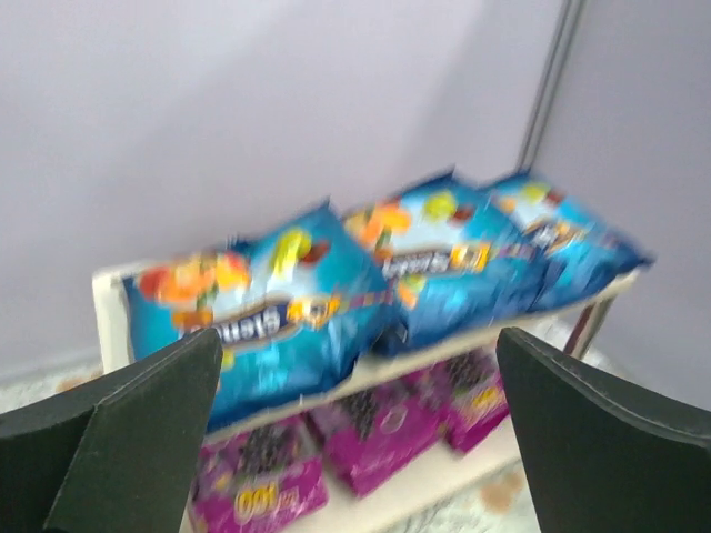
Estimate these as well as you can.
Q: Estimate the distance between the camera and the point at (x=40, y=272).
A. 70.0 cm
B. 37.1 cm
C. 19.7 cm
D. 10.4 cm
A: A
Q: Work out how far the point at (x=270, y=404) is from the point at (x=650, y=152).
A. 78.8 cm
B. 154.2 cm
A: A
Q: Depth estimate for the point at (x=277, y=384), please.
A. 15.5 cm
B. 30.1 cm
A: B
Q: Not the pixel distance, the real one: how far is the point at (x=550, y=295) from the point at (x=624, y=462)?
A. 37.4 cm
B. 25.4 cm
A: A
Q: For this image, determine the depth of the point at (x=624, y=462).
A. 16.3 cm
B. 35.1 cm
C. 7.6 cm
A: C
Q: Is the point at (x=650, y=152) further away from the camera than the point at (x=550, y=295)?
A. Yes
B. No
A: A
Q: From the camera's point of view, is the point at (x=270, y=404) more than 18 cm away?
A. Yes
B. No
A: A
